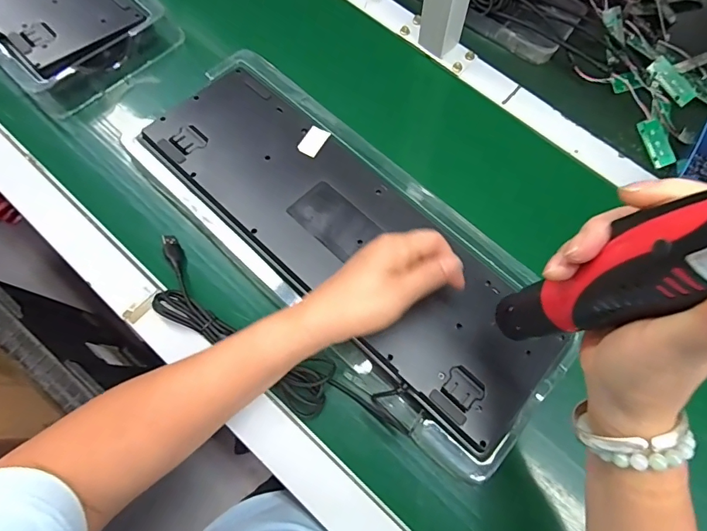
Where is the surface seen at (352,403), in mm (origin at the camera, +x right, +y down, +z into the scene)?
(0, 126, 397)

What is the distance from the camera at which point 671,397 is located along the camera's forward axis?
185 mm

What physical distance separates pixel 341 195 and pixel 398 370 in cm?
17.5

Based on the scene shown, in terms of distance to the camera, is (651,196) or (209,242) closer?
(651,196)

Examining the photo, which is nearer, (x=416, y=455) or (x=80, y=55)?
(x=416, y=455)

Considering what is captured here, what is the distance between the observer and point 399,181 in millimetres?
441

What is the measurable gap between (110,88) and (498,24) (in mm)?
473

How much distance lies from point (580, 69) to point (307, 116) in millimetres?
323

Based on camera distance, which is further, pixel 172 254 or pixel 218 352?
pixel 172 254

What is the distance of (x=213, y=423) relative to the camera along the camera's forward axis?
32.1cm

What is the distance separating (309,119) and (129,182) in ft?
0.654

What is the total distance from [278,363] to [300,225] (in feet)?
0.482

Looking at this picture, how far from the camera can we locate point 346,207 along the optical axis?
0.419 metres

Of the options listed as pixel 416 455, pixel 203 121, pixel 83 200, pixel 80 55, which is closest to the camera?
pixel 416 455

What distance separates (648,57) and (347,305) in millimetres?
502

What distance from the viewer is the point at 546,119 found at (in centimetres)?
48.9

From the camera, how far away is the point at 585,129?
48.4 cm

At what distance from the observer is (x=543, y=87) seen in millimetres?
506

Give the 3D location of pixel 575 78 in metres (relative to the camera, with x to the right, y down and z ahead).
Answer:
(0.270, -0.227, 0.507)

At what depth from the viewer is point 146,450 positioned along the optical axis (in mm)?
301

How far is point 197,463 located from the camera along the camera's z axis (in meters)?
0.996

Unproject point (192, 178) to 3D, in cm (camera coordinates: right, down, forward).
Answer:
(-15.2, -8.3, 42.5)

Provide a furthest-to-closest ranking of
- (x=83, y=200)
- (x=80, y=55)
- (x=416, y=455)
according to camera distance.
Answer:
(x=83, y=200) → (x=80, y=55) → (x=416, y=455)
